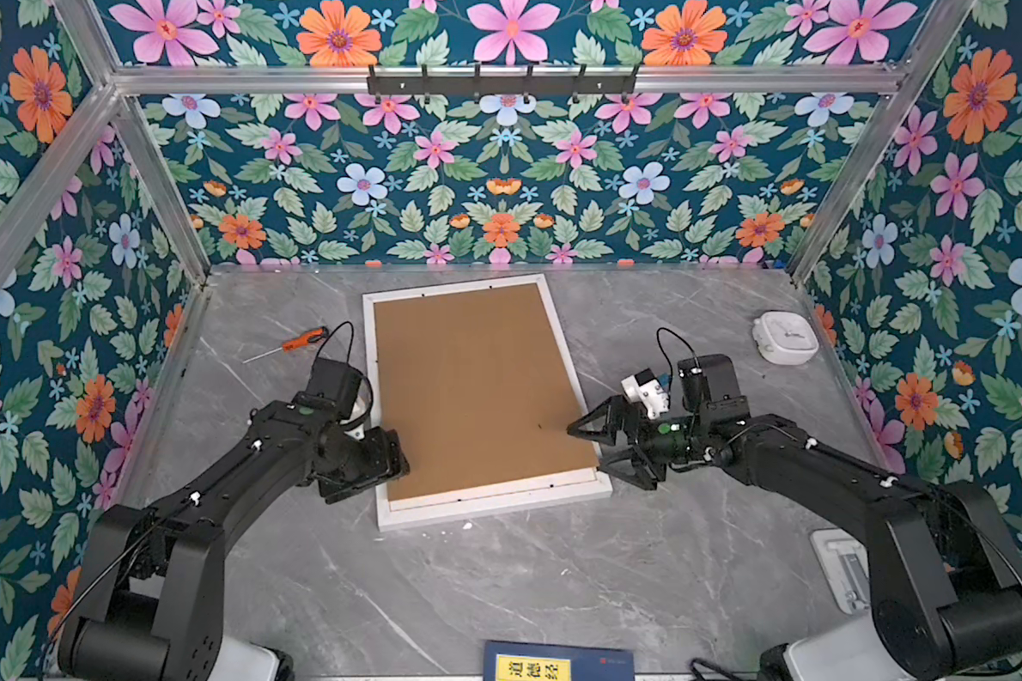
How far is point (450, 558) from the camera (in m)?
0.88
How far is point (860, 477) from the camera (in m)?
0.54
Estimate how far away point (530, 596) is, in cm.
84.9
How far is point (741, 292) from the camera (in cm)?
118.7
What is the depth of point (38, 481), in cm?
83.7
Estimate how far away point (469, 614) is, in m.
0.83
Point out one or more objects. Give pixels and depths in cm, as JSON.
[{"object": "white round device", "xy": [782, 338], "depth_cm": 107.4}, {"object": "orange handled screwdriver", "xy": [317, 334], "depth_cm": 109.4}]
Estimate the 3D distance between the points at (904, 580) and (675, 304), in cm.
74.6
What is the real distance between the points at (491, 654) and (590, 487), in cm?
26.2
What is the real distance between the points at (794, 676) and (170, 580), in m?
0.61
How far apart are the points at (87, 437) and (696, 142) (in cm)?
106.5
